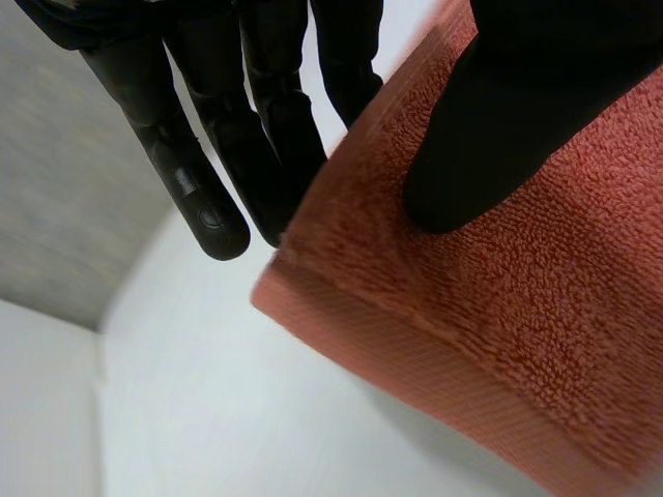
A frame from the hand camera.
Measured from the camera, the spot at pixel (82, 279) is 626 mm away.
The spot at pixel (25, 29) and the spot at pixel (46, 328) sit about 389 mm from each other.
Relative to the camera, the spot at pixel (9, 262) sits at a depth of 570 mm.
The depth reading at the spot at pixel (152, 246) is 577 mm.
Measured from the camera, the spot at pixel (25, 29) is 501 mm away.
